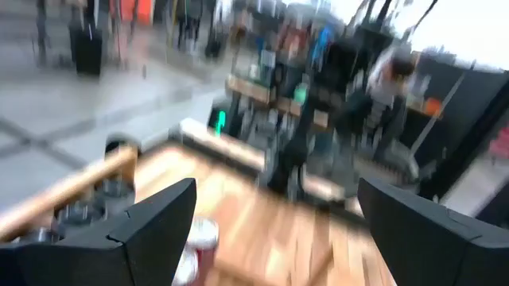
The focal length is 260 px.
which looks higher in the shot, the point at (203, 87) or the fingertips the point at (203, 87)
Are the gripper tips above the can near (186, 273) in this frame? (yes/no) yes
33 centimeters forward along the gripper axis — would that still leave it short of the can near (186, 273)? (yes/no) no
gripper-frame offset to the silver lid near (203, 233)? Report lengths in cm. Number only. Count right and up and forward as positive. -9.1, -20.6, +22.7
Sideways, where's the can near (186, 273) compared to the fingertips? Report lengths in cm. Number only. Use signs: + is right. -9.9
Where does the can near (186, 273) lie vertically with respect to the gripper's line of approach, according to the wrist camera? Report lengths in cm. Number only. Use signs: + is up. -21.0
